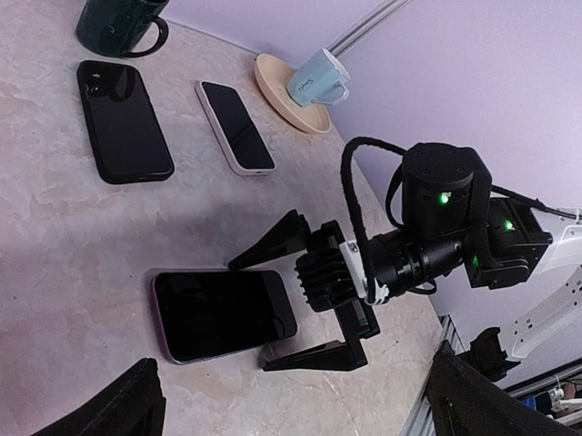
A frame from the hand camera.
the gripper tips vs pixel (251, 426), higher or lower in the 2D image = Higher.
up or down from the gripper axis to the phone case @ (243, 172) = Down.
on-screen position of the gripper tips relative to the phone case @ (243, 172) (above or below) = Below.
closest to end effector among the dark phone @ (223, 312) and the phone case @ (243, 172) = The dark phone.
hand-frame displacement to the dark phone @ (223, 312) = Left by 57 mm, down by 94 mm and forward by 131 mm.
